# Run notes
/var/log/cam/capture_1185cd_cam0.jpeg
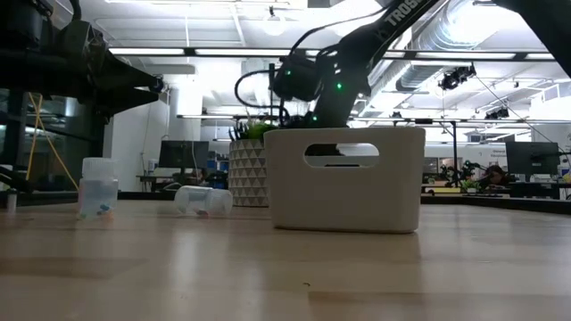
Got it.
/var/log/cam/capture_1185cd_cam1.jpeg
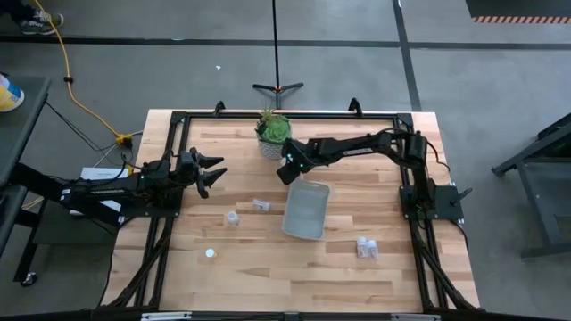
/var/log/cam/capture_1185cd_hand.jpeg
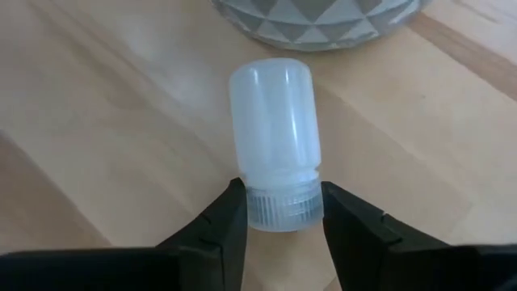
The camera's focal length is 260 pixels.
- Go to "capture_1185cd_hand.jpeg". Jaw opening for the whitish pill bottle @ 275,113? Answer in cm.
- 3.3 centimetres
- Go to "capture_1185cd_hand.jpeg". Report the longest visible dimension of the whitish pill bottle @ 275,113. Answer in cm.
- 6.5 centimetres
